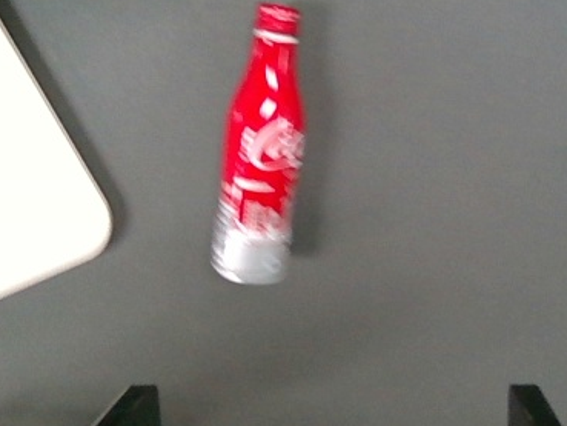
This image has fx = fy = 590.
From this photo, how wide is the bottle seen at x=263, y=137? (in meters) A gripper closing on the bottle seen at x=263, y=137 needs an opening of about 0.050 m.
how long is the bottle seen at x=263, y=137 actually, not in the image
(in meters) Based on the photo, the length of the bottle seen at x=263, y=137 is estimated at 0.184 m.
